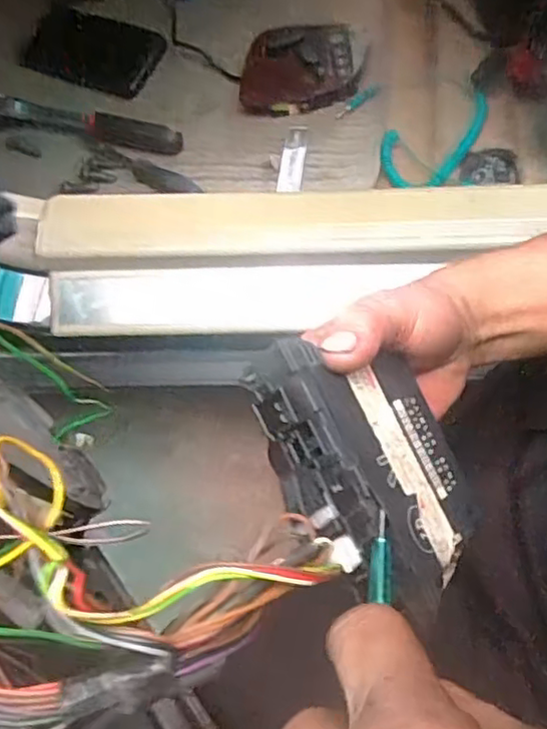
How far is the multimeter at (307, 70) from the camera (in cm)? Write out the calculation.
Edge pixels: (241, 68), (362, 68)
True size ≈ 12.2 cm
Size in pixels = 362 − 241 = 121 px
Focal length ≈ 640 px
Depth = focal length × true size / size in pixels = 640 × 12.2 / 121 = 64.5 cm
